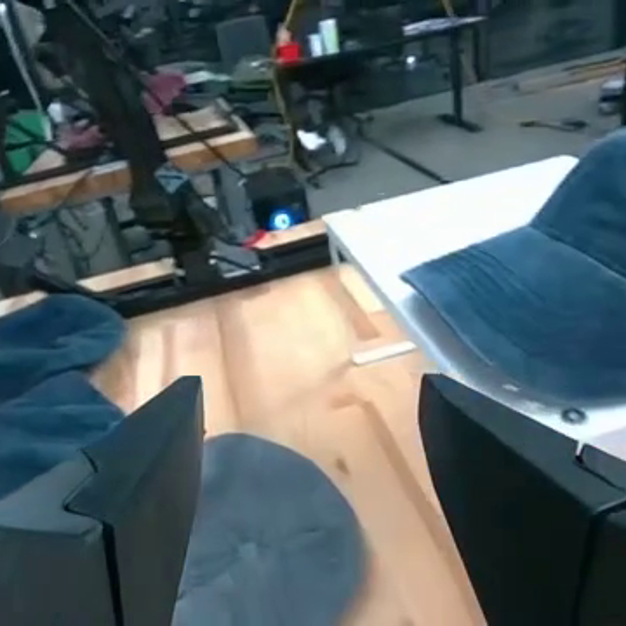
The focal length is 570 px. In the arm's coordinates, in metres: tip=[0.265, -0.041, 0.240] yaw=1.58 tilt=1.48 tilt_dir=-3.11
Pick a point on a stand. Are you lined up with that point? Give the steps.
Stand: pixel (430, 219)
Going straight down, the gripper lands: below the image
Gap right in the image ≈ 0.095 m
Gap up in the image ≈ 0.340 m
Image right, in the arm's axes = (cos(yaw), sin(yaw)) = (cos(1.58), sin(1.58)) = (-0.009, 1.000)
Image up, in the arm's axes = (-sin(yaw), cos(yaw)) = (-1.000, -0.009)
Move = gap right × image right + gap up × image up = 0.095 × (-0.009, 1.000) + 0.340 × (-1.000, -0.009) = (-0.341, 0.092) m
New position = tip + move = (0.265, -0.041) + (-0.341, 0.092) = (-0.076, 0.051) m
Length of the move = √((-0.341)² + 0.092²) = 0.353 m
Lined up (within 0.02 m)? 0.353 ≥ 0.02, so no
